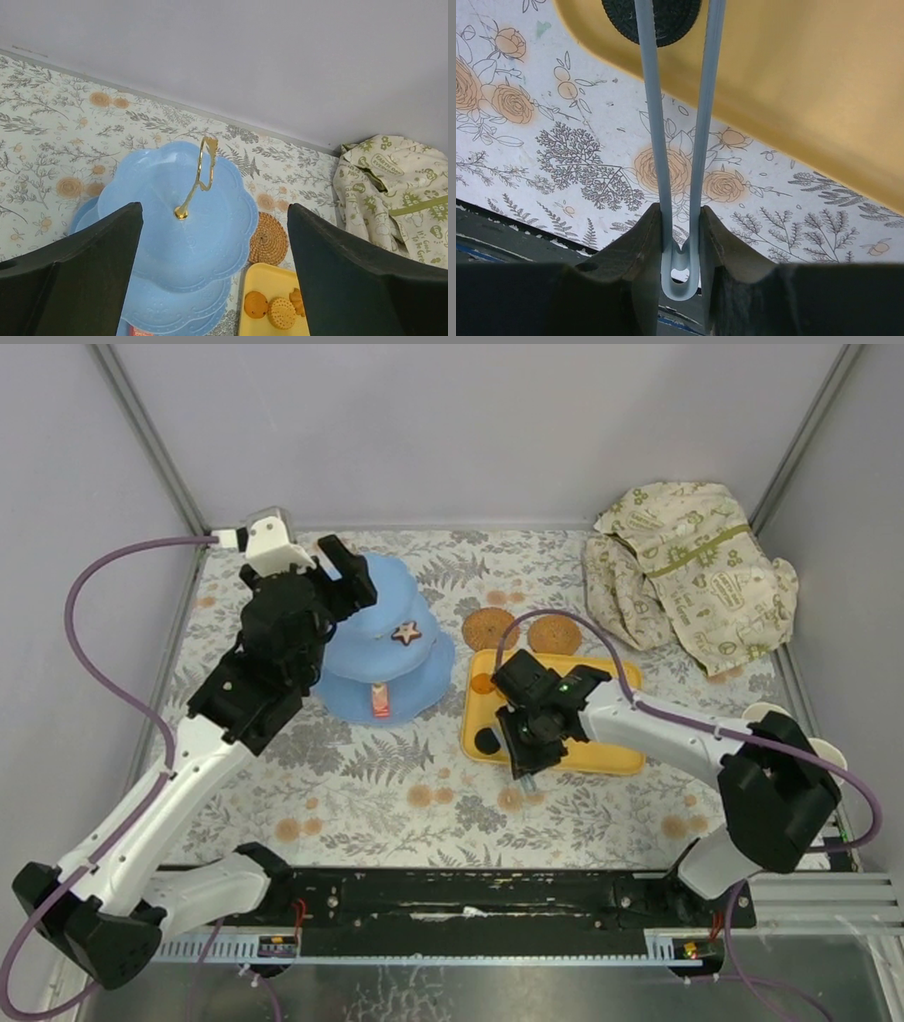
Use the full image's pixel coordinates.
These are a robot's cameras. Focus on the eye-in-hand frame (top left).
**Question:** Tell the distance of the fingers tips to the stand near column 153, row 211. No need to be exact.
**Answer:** about 16 cm

